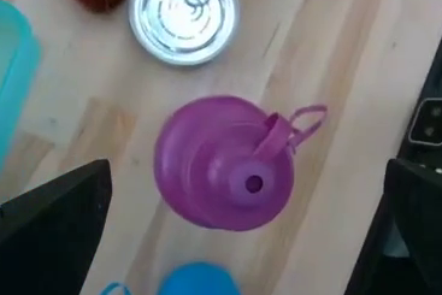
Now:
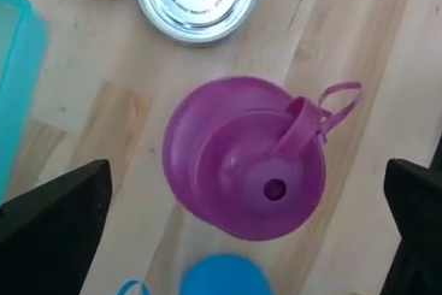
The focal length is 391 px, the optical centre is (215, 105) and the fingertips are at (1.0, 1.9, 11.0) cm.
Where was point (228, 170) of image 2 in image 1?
[216, 169]
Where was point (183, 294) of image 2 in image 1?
out of view
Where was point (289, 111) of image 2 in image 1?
[266, 124]
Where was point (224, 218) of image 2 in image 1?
[212, 211]
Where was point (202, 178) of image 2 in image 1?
[194, 176]
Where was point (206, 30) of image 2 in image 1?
[191, 54]
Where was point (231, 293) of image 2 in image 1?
out of view
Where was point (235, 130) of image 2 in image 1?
[222, 138]
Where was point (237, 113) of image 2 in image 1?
[224, 125]
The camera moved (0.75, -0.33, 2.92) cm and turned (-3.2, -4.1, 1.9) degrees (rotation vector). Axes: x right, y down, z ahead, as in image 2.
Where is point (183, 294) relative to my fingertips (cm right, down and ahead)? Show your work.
Same point in image 1: out of view, so can't triangulate
Depth by eye ~ 29.1 cm
Right of the camera = (x - centre x) * depth / focal length = (183 - 215) * 29.1 / 391 = -2.4 cm
Down from the camera = (y - centre y) * depth / focal length = (294 - 105) * 29.1 / 391 = 14.1 cm
Offset = (right, down, depth) - fingertips = (-2.4, 14.1, 29.1) - (1.0, 1.9, 11.0) = (-3.4, 12.2, 18.1) cm
Between the fingers? no
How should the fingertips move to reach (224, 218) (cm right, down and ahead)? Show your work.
Same point in image 1: (212, 211)
Lens distortion: small
Without the rotation = (212, 211) rotated by (3.2, 4.1, -1.9) degrees = (243, 188)
Parallax in y = 188 - 218 = -30 px
Pixels from centre = 188 - 105 = 83 px
Depth = (focal length * move down - pixels from centre * move ahead) / parallax = (391 * (-0.33) - 83 * 2.92) / (-30) = (-129.03 - 242.36) / (-30) = -371.39 / (-30) = 12.4 cm
Right of the camera = (x - centre x) * depth / focal length = (224 - 215) * 12.4 / 391 = 0.3 cm
Down from the camera = (y - centre y) * depth / focal length = (218 - 105) * 12.4 / 391 = 3.6 cm
Offset = (right, down, depth) - fingertips = (0.3, 3.6, 12.4) - (1.0, 1.9, 11.0) = (-0.7, 1.7, 1.4) cm
Between the fingers? no
